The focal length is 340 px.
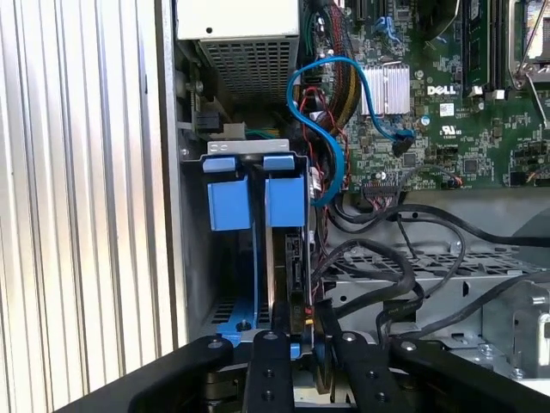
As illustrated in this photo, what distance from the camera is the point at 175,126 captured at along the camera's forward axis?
6.72 inches

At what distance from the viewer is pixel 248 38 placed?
6.77 inches

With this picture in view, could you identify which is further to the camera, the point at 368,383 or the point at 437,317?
the point at 437,317

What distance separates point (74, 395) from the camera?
34.8 centimetres

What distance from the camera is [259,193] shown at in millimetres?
199

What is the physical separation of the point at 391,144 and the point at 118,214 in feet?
0.905

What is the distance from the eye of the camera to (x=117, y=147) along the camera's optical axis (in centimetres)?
33.8

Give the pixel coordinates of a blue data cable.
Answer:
(338, 157)

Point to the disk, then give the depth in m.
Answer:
(285, 200), 0.185 m

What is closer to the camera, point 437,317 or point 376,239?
point 437,317

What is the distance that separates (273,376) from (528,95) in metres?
0.364

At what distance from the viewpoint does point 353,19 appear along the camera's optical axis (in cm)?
31.0

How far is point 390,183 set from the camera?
12.57 inches

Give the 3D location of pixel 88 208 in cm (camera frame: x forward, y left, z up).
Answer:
(34.0, 18.6, 0.3)

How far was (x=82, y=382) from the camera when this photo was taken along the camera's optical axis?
1.141 ft

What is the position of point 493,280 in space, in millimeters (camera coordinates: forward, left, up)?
(244, -159, -50)

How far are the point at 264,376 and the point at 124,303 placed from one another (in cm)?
30.5

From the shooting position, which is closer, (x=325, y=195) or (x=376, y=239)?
(x=325, y=195)

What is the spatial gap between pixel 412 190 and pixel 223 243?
183 millimetres
